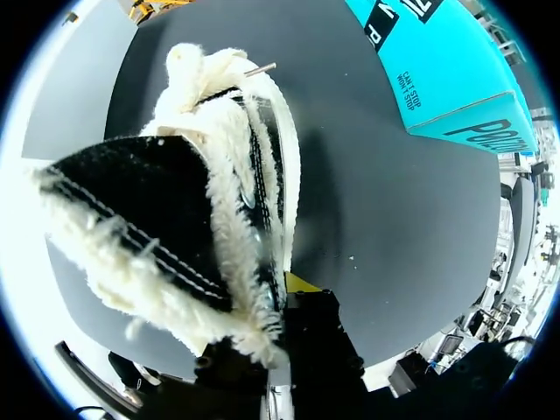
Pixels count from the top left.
As seen in the photo, which lies farther from the camera: the point at (321, 230) or the shoe at pixel (176, 201)? The point at (321, 230)
What's the depth of the point at (371, 68) in this frame? A rough figure will do. 163 millimeters
Less than 400 millimeters between the lens and the point at (398, 101)? Answer yes or no. Yes
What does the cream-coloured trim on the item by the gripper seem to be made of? Fluffy, fleece-like fabric
In this picture, how far from the camera is the point at (405, 206)? A rough figure will do. 178 millimeters
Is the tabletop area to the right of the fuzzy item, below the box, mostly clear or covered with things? Mostly clear
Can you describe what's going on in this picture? A wide-angle view looks down at a dark grey surface, where a black and cream fuzzy item that looks like a shoe sits at a black gripper. A bright turquoise box with black lettering is at the upper right. The background at the right edge is cluttered with assorted equipment.
